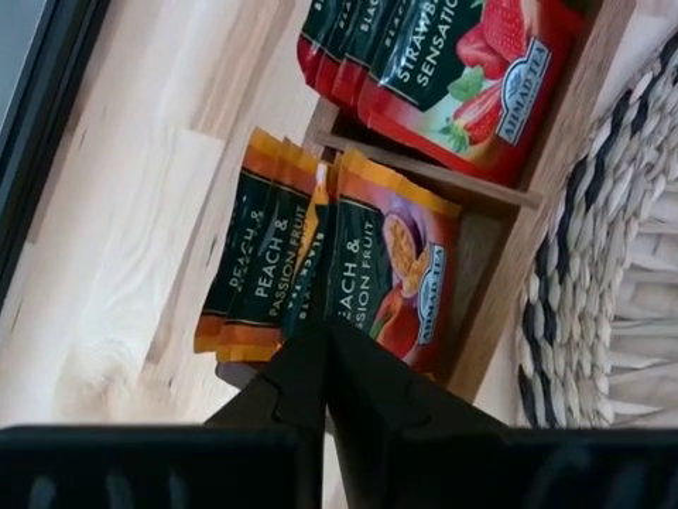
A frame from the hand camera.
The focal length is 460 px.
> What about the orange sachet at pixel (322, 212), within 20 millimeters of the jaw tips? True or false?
false
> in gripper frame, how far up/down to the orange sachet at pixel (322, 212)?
up by 25 millimeters
